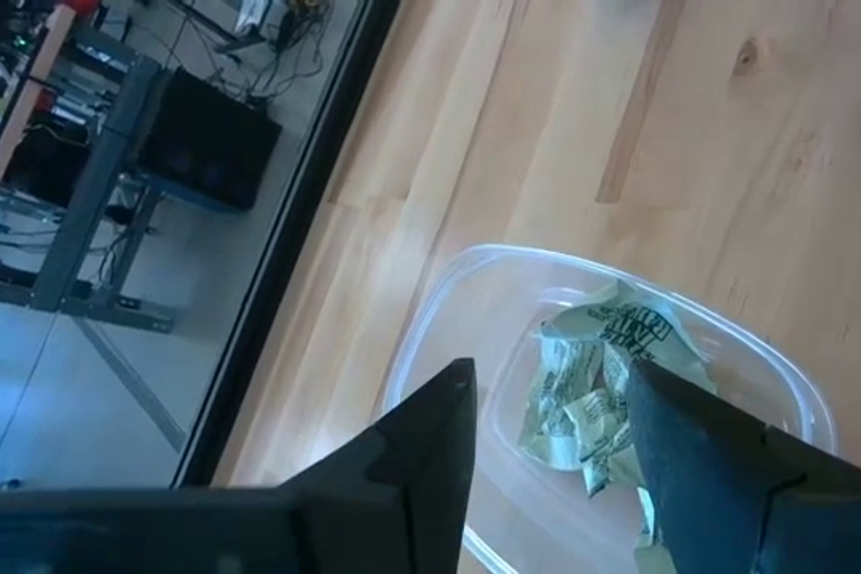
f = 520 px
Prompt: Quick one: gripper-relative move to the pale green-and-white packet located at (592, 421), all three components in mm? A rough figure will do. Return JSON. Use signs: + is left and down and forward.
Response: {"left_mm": -20, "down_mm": 50, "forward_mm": 60}

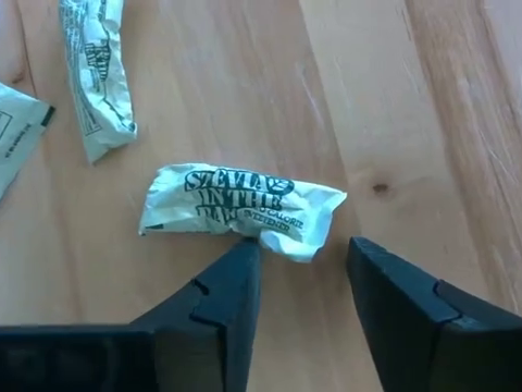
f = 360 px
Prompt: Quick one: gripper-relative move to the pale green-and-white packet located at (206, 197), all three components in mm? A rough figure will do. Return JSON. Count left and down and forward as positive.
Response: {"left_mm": 31, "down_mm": -20, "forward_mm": -3}

